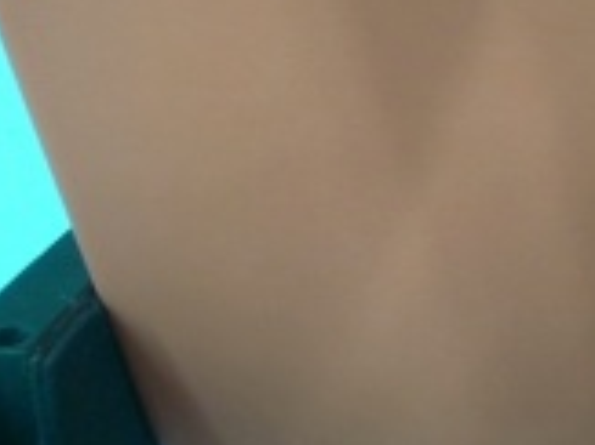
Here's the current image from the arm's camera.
What's the z-distance of pixel (560, 96) from the camera, in inches? Number only. Answer: 1.9
What's the as-the-crow-flies distance from pixel (560, 96) to pixel (301, 381), in inches? Number only. Answer: 1.3
At what distance from the camera does pixel (166, 384) appear, in inches? Number only. Answer: 2.9
How far is pixel (301, 381) from where the picture was taken, in inches? Number only. Answer: 2.7
